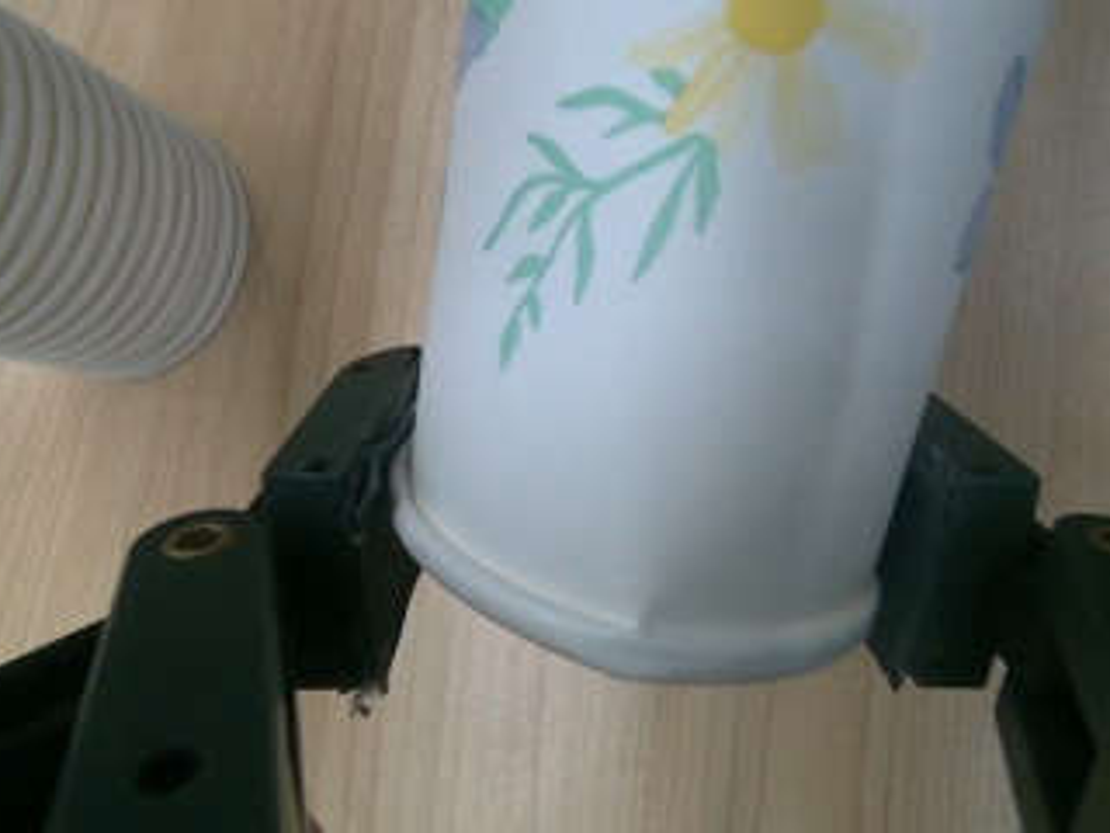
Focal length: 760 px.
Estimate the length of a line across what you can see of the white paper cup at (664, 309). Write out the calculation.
Real size ≈ 4.7 cm
Edge pixels: (438, 271), (937, 356)
Size in the image = √((937 − 438)² + (356 − 271)²) = 506 px
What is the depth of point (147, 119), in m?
0.17
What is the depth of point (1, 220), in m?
0.14
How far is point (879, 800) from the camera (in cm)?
14.4
